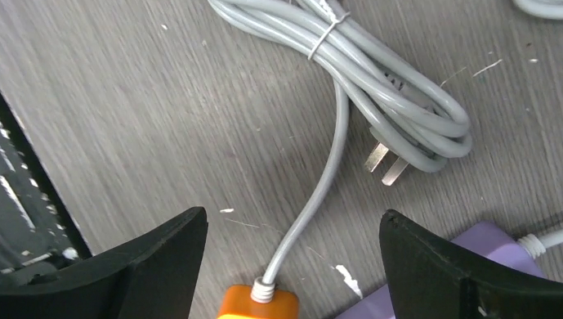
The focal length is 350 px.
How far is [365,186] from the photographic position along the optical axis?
0.209m

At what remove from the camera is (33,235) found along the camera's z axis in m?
0.232

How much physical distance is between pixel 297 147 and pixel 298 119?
16 mm

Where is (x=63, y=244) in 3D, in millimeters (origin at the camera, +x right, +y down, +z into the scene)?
(-142, 55, 233)

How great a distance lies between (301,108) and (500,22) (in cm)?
11.6

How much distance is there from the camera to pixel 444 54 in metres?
0.191

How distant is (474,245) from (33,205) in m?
0.270

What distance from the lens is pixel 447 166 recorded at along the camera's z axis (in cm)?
20.3

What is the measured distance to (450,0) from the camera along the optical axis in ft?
0.609

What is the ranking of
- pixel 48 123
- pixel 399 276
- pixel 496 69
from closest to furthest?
pixel 399 276, pixel 496 69, pixel 48 123

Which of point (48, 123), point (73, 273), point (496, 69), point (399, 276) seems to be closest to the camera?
point (73, 273)

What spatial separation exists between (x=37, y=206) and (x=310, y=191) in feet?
0.570

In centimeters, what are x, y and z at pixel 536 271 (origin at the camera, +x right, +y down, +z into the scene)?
(13.5, 5.9, 17.7)

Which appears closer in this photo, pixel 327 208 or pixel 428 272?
pixel 428 272

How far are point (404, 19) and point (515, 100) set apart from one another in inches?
3.04

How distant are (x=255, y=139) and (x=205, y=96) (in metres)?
0.037

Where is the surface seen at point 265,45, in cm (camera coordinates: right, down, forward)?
(-0.9, -6.3, 19.8)

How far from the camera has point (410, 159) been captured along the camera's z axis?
0.167 m

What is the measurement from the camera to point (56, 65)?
21.0 centimetres

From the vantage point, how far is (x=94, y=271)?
82 millimetres

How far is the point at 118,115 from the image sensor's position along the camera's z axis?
0.699 feet

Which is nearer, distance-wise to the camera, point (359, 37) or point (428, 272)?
point (428, 272)
